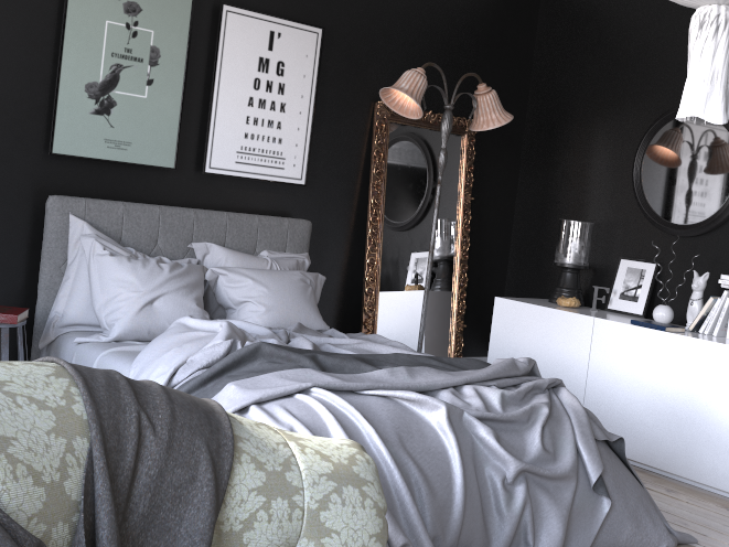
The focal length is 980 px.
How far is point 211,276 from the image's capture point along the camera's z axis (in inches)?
226

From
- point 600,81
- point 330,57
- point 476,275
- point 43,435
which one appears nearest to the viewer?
point 43,435

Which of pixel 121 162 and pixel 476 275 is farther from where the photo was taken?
pixel 476 275

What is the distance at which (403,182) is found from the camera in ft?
23.3

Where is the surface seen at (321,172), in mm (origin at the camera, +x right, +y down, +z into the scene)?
(-296, -697, 6739)

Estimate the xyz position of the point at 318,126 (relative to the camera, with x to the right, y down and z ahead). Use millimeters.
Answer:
(-316, -1008, 6671)

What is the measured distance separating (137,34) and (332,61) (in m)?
1.45

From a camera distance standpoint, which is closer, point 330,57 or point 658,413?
point 658,413

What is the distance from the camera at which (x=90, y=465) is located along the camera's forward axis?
4.99 feet

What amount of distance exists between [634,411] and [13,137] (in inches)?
160

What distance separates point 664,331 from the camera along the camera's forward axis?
6.05 meters

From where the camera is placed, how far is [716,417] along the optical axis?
5.72 metres

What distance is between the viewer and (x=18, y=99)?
17.8 ft

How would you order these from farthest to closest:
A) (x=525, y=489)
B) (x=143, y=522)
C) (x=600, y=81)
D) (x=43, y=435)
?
(x=600, y=81), (x=525, y=489), (x=143, y=522), (x=43, y=435)

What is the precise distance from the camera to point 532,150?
782 centimetres

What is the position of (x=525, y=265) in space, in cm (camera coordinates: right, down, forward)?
(129, -7, 783)

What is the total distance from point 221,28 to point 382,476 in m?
3.45

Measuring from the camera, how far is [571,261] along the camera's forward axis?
711 cm

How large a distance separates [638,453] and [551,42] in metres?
3.37

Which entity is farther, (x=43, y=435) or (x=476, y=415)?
(x=476, y=415)

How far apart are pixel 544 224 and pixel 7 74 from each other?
4157 millimetres

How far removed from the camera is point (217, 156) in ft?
20.3

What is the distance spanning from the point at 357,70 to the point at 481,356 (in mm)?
2578
